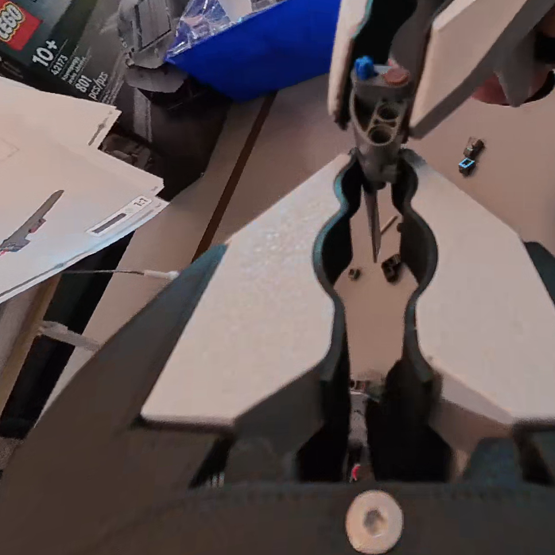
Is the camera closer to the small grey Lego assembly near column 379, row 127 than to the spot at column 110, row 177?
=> Yes.
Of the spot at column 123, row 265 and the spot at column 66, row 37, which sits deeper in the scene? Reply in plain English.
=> Of the spot at column 123, row 265 and the spot at column 66, row 37, the more distant from the viewpoint is the spot at column 123, row 265.
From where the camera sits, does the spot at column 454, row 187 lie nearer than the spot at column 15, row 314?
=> Yes.
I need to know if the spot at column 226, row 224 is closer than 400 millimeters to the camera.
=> No.
